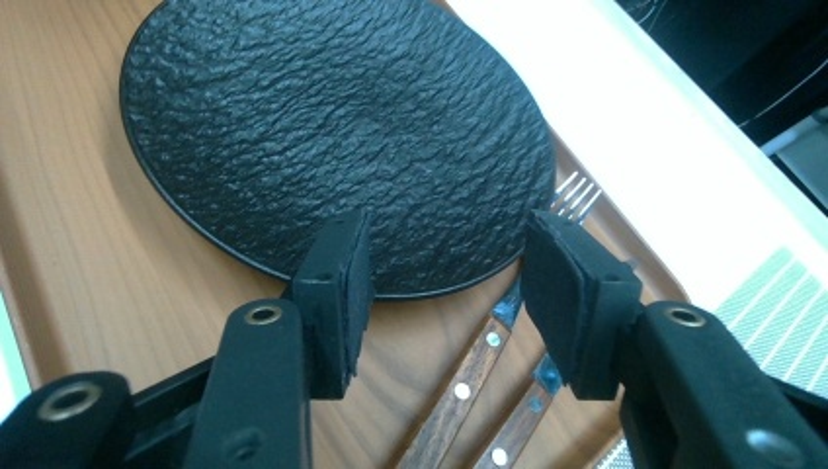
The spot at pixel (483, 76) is 0.7 inches above the table.
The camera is 6.4 inches above the table.
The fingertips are 2.9 inches off the table.
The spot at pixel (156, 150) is 0.7 inches above the table.
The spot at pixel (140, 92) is 0.7 inches above the table.
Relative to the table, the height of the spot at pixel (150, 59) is 0.7 inches.
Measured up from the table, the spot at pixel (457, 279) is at 0.7 inches.
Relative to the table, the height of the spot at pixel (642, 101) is 0.0 inches.
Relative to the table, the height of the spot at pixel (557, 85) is 0.0 inches.
